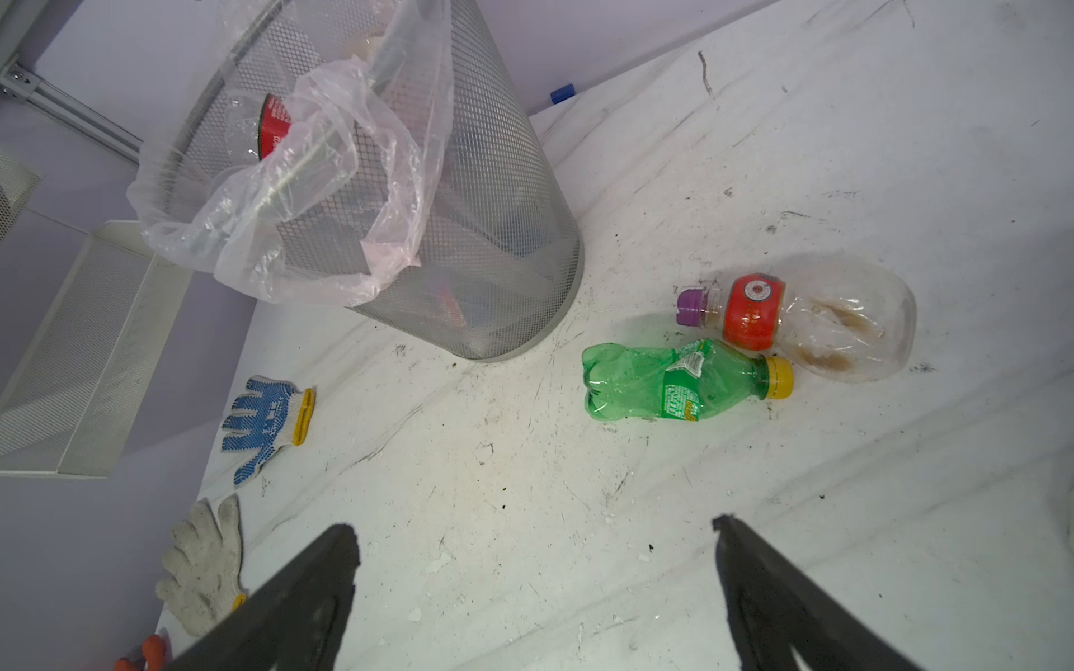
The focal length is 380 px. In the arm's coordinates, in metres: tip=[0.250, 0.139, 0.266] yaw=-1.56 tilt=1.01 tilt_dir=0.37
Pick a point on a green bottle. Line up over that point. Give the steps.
Green bottle: at (684, 383)
Spot straight below the gripper: (684, 524)
Error right in the image ≈ 0.023 m
Error up in the image ≈ 0.092 m
Image right, in the arm's axes = (cos(yaw), sin(yaw)) = (cos(-1.56), sin(-1.56)) = (0.011, -1.000)
Image up, in the arm's axes = (-sin(yaw), cos(yaw)) = (1.000, 0.011)
Move = error right · image right + error up · image up = 0.023 · (0.011, -1.000) + 0.092 · (1.000, 0.011) = (0.092, -0.022) m
Goal = tip + move = (0.250, 0.139) + (0.092, -0.022) = (0.342, 0.117) m
Length of the move = √(0.092² + (-0.022)²) = 0.095 m
Lined up before the move (within 0.02 m)? 0.095 ≥ 0.02, so no
